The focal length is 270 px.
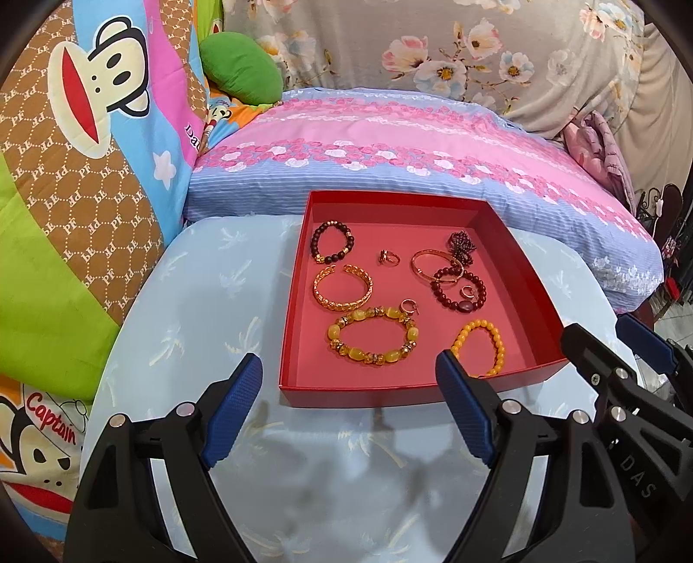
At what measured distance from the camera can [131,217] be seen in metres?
0.24

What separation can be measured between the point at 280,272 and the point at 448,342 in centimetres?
18.8

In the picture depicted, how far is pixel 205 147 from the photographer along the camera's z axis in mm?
433

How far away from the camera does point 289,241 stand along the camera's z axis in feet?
1.06

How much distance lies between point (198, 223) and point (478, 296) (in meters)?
0.40

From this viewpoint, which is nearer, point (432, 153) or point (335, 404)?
point (335, 404)

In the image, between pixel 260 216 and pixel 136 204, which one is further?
pixel 260 216

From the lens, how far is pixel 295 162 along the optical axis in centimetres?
39.4

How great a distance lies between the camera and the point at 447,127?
630 millimetres

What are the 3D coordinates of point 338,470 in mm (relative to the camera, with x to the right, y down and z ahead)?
(-6, 136, 157)

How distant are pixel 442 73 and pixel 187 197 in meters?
1.03

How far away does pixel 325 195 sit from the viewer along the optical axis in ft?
1.03

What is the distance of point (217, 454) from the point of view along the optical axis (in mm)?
62

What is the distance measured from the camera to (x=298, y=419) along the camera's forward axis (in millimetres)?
183

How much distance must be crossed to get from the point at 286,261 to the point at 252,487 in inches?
9.15

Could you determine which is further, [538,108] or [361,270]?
[538,108]

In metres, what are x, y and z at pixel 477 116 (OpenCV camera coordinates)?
(0.476, -0.602, 0.752)

